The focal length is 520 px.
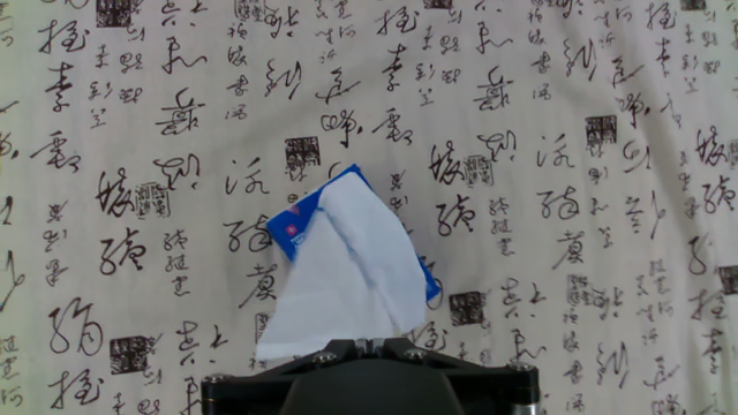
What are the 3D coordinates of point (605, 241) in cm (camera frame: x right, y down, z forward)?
(23.2, 2.6, 52.2)

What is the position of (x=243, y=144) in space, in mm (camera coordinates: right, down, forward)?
(-119, -64, 476)

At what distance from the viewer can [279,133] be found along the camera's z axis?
48.3 centimetres

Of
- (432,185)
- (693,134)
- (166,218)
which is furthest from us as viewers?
(693,134)

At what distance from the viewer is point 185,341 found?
0.452 metres

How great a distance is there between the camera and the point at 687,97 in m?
0.552

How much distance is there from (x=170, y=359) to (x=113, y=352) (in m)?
0.047

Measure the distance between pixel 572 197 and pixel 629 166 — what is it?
0.071 metres

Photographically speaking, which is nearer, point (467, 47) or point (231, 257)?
point (231, 257)

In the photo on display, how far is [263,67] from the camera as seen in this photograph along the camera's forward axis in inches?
19.19

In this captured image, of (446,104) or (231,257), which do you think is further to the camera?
(446,104)

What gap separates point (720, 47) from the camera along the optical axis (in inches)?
22.26

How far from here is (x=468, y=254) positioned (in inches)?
19.66

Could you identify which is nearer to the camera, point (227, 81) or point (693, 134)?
point (227, 81)

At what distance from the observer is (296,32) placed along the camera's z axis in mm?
496

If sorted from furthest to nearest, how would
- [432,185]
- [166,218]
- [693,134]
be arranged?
[693,134], [432,185], [166,218]

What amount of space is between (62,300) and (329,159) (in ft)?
0.841

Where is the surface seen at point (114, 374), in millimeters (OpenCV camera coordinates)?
(-219, 134, 442)

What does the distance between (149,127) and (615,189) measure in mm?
452

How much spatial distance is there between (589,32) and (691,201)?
0.199 meters

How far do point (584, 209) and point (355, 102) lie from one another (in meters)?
0.250

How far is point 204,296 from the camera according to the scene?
45.8 cm

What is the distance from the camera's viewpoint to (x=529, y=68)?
0.527 meters
